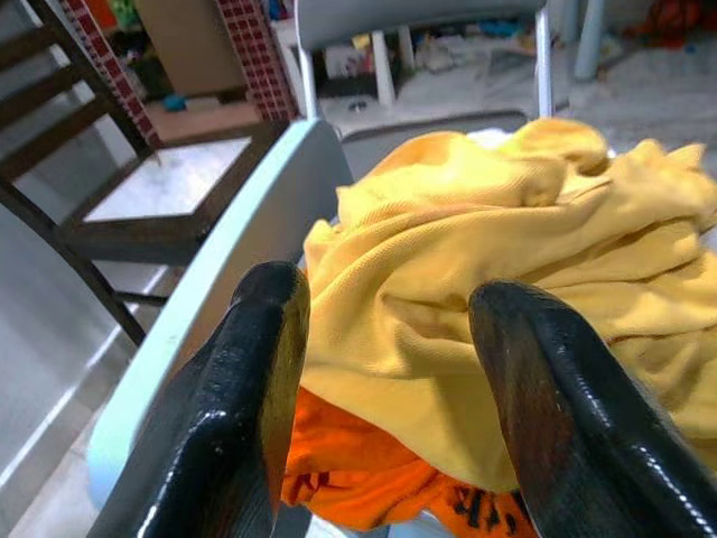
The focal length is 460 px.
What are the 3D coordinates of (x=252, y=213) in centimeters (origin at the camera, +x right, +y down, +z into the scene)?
(-8.2, -4.1, 34.2)

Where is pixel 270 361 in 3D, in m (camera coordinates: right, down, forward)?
(-0.013, 0.014, 0.066)

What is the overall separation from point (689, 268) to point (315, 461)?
0.647 feet

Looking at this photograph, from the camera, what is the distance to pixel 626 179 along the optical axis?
0.239 meters

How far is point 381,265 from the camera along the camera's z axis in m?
0.146

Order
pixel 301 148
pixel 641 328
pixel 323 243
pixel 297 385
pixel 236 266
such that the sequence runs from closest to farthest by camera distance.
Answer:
pixel 297 385, pixel 641 328, pixel 323 243, pixel 236 266, pixel 301 148

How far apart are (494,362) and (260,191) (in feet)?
0.982

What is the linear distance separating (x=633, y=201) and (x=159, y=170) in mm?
957

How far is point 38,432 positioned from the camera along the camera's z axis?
37.77 inches

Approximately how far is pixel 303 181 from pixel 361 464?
274 millimetres

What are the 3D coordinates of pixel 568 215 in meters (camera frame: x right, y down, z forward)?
(0.077, -0.020, 0.171)

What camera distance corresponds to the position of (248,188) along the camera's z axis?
0.374m

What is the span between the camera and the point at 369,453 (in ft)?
0.670

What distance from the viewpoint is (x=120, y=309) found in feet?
3.382

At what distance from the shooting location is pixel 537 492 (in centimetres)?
7.3

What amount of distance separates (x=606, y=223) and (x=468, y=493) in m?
0.129

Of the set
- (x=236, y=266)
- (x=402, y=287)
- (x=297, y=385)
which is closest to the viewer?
(x=297, y=385)

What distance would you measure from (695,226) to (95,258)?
0.943 meters

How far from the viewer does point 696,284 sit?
211 mm

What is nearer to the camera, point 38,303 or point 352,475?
point 352,475

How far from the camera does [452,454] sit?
167mm

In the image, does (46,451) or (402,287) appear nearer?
(402,287)

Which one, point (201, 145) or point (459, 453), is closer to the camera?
point (459, 453)
